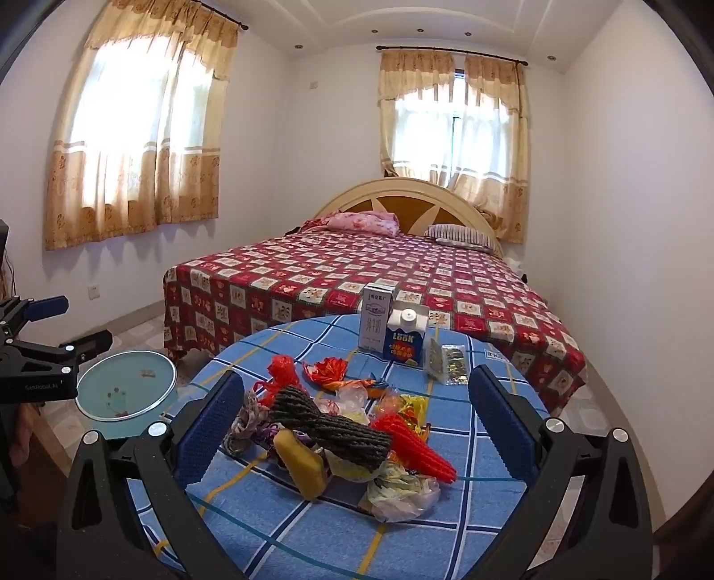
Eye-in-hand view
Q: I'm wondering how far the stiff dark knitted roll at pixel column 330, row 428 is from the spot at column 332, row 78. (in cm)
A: Approximately 333.9 cm.
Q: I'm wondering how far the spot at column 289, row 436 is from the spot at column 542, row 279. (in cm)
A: Approximately 280.2 cm.
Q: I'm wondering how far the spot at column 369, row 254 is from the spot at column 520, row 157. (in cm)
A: Approximately 190.8 cm.
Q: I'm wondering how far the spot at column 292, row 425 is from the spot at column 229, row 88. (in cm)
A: Approximately 279.0 cm.
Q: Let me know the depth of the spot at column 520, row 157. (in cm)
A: Approximately 204.2 cm.
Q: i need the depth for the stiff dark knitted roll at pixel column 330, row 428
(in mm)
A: Approximately 231 mm.
